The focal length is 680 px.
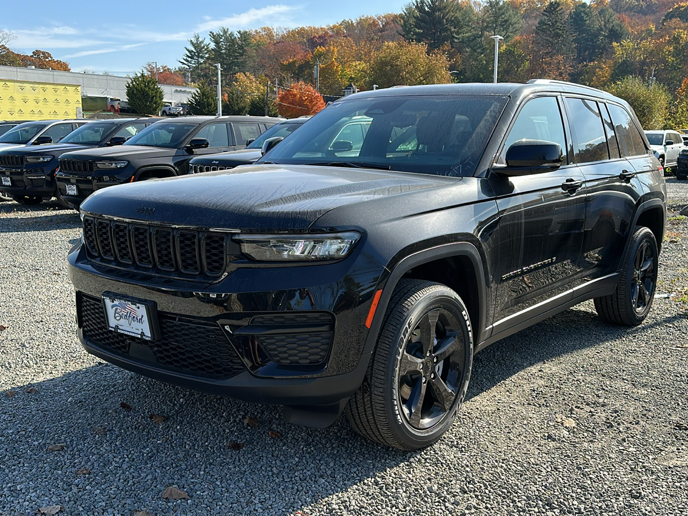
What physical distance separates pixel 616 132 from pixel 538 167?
1.93m

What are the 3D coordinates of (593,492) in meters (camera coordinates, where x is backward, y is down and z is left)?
(-2.98, 1.03, -1.10)

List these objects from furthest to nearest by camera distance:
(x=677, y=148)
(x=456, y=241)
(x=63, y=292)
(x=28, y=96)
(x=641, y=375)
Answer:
(x=28, y=96), (x=677, y=148), (x=63, y=292), (x=641, y=375), (x=456, y=241)

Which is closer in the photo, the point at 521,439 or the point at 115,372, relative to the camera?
the point at 521,439

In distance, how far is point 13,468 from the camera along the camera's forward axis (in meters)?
3.18

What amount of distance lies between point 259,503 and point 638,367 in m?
2.88

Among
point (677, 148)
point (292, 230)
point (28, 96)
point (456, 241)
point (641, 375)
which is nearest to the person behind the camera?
point (292, 230)

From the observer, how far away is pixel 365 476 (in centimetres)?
313

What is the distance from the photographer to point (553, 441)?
3470mm

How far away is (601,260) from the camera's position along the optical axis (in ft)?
15.7

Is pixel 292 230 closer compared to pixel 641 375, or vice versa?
pixel 292 230

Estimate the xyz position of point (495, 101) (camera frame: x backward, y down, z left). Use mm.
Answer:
(-4058, -939, -908)

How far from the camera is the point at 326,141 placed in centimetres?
438

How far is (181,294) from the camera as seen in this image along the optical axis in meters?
2.90

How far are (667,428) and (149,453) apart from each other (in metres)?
2.69

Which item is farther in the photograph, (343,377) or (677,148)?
(677,148)

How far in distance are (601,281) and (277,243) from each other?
9.66ft

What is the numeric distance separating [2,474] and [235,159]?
23.1 feet

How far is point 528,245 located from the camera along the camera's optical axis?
12.7ft

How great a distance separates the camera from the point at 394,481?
3.09 metres

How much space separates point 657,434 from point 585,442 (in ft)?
1.39

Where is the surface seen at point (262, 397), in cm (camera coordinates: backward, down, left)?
(-284, 58, 33)

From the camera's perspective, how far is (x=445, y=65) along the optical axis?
7794cm
